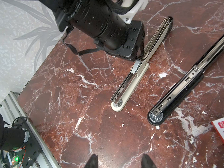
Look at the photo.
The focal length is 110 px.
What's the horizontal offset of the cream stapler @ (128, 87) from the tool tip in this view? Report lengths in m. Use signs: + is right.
0.032

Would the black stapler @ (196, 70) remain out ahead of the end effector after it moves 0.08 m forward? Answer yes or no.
yes

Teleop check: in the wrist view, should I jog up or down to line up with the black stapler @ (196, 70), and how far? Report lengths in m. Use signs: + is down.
-0.023

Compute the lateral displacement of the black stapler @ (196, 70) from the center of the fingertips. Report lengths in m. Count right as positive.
0.170

